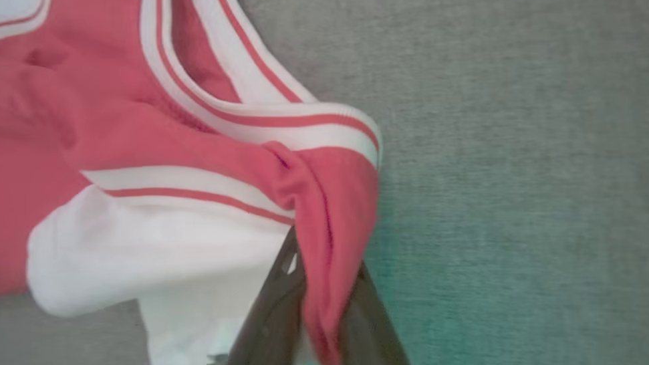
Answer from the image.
- Can you tell if the spot at pixel <520, 293> is more than 8 centimeters away from the camera?
- yes
- Can you tell if the spot at pixel <49, 3> is more than 10 centimeters away from the camera?
- yes
- Can you tell if the spot at pixel <402, 146> is more than 9 centimeters away from the camera?
- yes
- Can you tell if the spot at pixel <487, 3> is more than 20 centimeters away from the camera?
- no
- Can you tell if the spot at pixel <83, 114> is more than 10 centimeters away from the camera?
- yes
- Can you tell if the spot at pixel <118, 15> is more than 30 centimeters away from the camera?
- no
- i need the depth for the spot at pixel <507, 148>
- 11.9 centimeters
- The spot at pixel <118, 15> from the spot at pixel <487, 3>, distance?
- 17.2 centimeters
